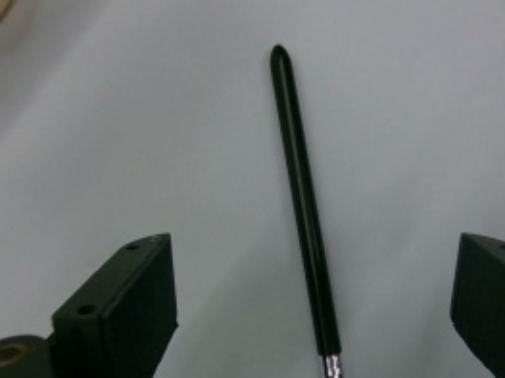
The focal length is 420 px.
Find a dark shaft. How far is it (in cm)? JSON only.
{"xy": [323, 311], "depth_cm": 13.2}
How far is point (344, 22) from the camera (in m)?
0.141
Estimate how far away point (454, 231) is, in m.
0.134
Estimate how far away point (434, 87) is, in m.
0.138
